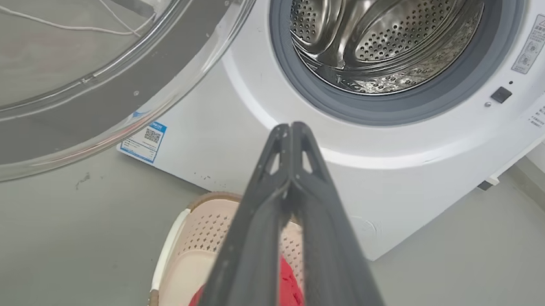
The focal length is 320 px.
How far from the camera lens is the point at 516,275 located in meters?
1.007

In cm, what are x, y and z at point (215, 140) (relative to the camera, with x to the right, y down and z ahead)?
(-10.2, -2.3, 58.0)

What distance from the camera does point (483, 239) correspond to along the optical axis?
106.3 cm

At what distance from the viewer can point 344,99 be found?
517 mm

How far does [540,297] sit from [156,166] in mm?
1212

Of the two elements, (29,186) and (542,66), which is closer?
(542,66)

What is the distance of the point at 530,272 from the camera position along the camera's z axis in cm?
105.2

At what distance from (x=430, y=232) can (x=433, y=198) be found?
0.438m

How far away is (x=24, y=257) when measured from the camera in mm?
500

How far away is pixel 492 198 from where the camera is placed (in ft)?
4.212

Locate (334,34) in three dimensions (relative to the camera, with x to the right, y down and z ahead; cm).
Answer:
(16.4, -31.5, 81.0)

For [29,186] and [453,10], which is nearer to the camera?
[29,186]

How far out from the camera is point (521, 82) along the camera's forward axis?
431 millimetres

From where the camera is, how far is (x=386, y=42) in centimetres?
79.4

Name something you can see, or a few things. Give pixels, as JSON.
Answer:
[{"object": "door", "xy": [79, 109]}]

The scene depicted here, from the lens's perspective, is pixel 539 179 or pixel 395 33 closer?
pixel 395 33

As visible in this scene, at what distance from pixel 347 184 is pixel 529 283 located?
89.3cm

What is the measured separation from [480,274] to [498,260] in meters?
0.151
